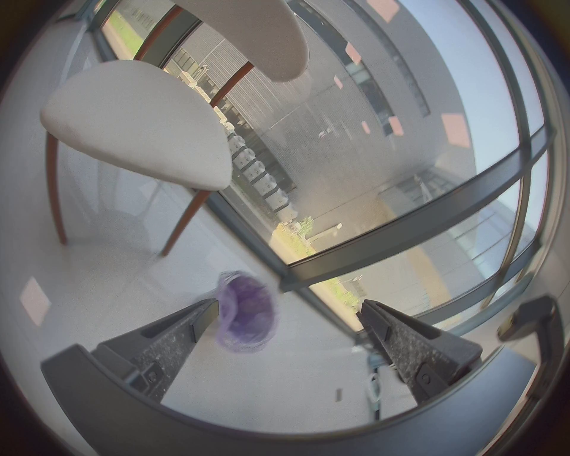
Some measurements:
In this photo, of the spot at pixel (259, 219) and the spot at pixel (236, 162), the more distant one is the spot at pixel (259, 219).
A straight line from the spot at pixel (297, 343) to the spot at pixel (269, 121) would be 118.0 centimetres long.
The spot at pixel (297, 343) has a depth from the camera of 81.2 centimetres.
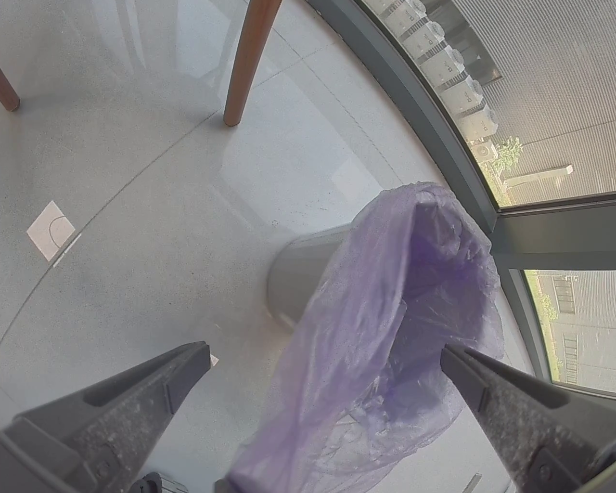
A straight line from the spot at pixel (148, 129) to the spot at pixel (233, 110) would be 13.2 centimetres long.
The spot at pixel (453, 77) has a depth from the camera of 44.1 centimetres.
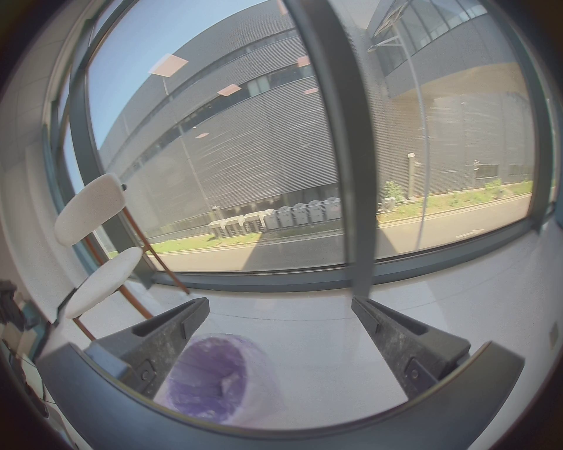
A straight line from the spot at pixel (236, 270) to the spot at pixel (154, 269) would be 79.2 centimetres long.
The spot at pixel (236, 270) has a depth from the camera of 76.2 centimetres.
